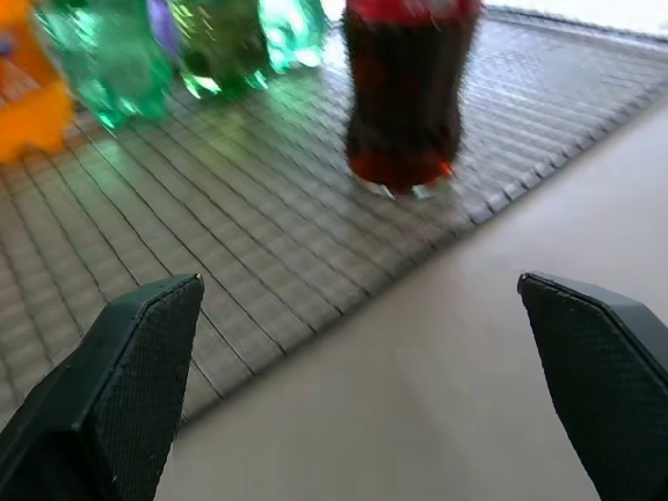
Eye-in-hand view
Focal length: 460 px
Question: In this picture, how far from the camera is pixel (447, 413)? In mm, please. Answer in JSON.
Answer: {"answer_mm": 141}

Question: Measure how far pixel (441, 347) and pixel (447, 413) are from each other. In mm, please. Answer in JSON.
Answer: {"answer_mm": 25}

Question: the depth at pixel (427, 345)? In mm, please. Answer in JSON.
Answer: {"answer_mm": 160}

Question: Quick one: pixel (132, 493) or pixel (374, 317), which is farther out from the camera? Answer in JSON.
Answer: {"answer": "pixel (374, 317)"}

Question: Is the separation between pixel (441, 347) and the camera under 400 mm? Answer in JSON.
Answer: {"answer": true}

